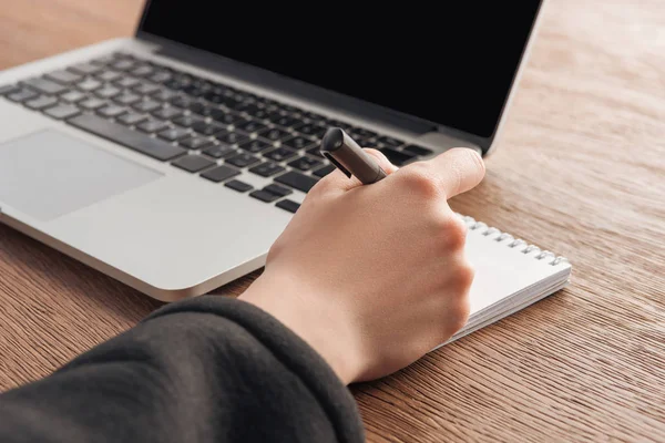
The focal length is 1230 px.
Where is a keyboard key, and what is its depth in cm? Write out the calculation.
Location: (126, 137)
Endpoints: (68, 120), (178, 155)
Span in the image = sqrt((178 - 68)^2 + (155 - 120)^2) = 115 px
True span ≈ 8.1 cm
Distance = focal length * true span / span in the image = 1230 * 8.1 / 115 = 86.6 cm
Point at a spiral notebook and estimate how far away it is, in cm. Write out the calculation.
Location: (507, 275)
Endpoints: (435, 348), (550, 251)
Span in the image = sqrt((550 - 435)^2 + (348 - 251)^2) = 150 px
True span ≈ 8.5 cm
Distance = focal length * true span / span in the image = 1230 * 8.5 / 150 = 69.7 cm
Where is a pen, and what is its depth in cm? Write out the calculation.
Location: (350, 156)
Endpoints: (324, 135), (379, 179)
Span in the image = sqrt((379 - 324)^2 + (179 - 135)^2) = 70 px
True span ≈ 3.6 cm
Distance = focal length * true span / span in the image = 1230 * 3.6 / 70 = 63.3 cm
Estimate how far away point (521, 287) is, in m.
0.676
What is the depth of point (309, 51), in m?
0.935
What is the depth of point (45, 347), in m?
0.657
